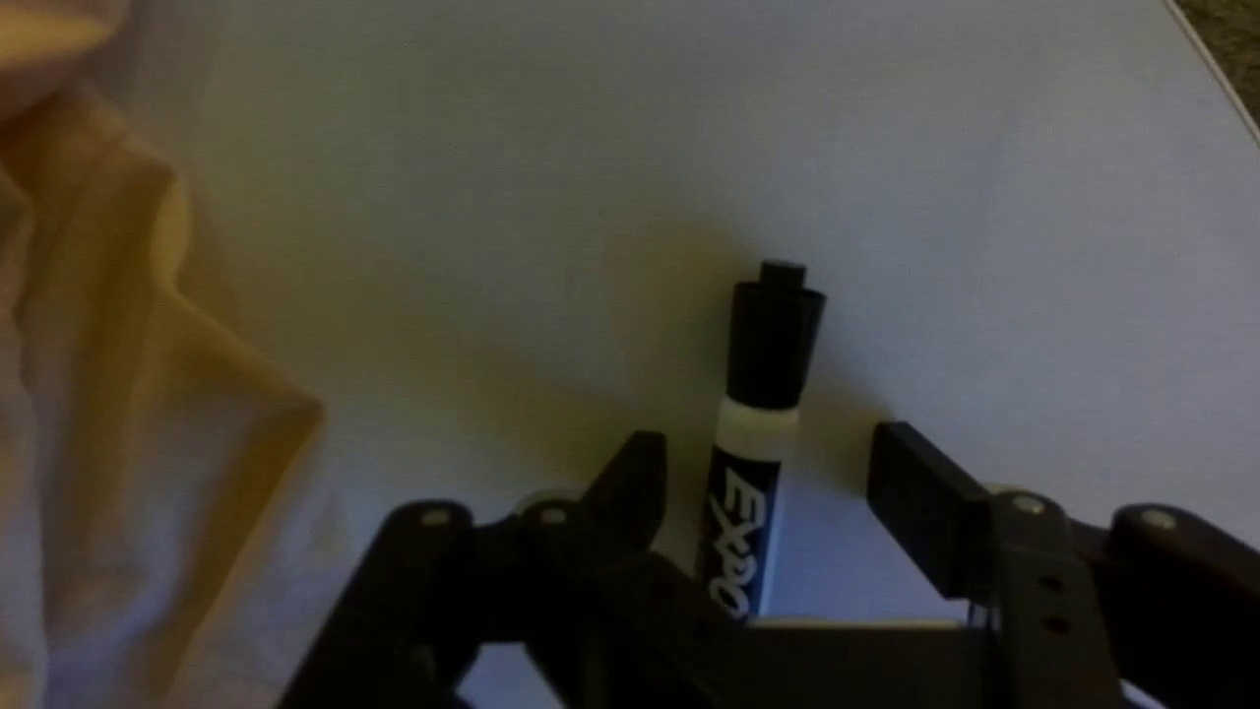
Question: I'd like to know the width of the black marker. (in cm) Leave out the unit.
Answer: 1.6

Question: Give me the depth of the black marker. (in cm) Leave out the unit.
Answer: 13.9

